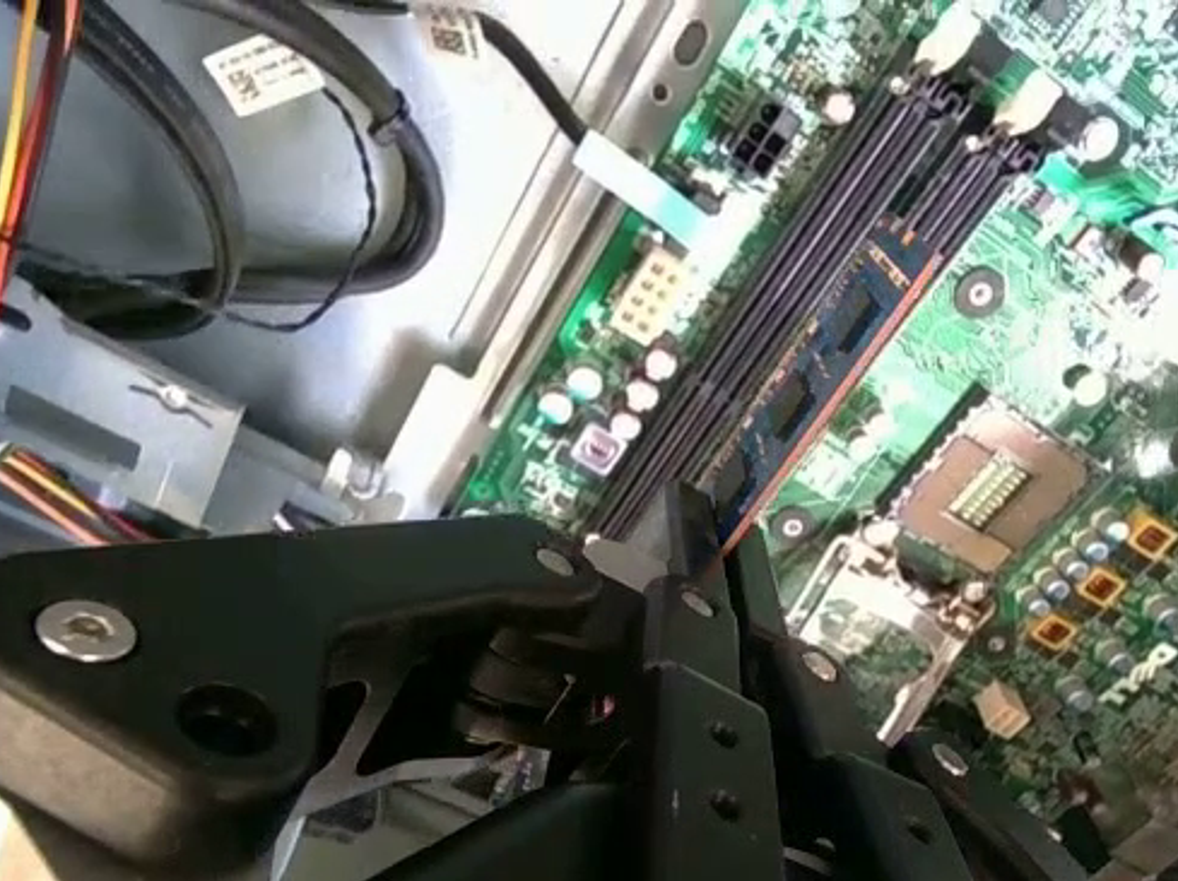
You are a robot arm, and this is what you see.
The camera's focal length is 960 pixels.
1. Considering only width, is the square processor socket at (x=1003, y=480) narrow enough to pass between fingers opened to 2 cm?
no
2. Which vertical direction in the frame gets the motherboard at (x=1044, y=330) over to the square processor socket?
down
